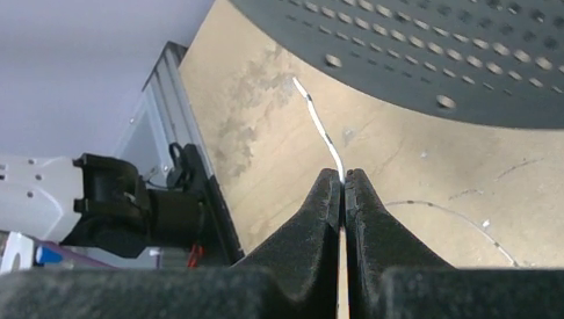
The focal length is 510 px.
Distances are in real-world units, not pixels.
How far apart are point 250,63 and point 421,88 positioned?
481mm

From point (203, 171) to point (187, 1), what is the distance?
265 millimetres

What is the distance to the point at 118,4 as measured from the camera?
69.6 centimetres

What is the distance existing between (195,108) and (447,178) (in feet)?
1.338

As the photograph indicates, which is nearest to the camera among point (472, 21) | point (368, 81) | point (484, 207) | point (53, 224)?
point (472, 21)

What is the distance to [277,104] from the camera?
522mm

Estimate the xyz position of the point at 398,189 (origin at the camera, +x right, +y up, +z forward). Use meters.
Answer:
(0.089, -0.023, 0.377)

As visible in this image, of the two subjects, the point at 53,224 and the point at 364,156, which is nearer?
the point at 364,156

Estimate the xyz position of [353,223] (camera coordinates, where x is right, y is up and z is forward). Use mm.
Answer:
(14, -13, 101)

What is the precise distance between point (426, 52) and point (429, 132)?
10.32 inches

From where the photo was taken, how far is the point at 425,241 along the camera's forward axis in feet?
1.149

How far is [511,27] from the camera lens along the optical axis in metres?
0.097

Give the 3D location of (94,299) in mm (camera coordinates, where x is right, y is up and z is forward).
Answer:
(-12, -9, 36)

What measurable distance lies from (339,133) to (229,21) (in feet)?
0.894

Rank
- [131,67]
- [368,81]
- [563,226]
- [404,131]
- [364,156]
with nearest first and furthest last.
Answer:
[368,81] < [563,226] < [404,131] < [364,156] < [131,67]

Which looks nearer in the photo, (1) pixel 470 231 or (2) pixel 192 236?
(1) pixel 470 231

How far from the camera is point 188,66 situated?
71.0 cm

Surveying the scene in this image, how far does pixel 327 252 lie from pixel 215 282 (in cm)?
5.4

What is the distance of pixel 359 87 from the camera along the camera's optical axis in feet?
0.406

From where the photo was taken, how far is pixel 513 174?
0.302 m

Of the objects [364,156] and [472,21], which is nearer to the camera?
[472,21]

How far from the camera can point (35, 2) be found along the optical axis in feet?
2.165

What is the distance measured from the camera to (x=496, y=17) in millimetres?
96
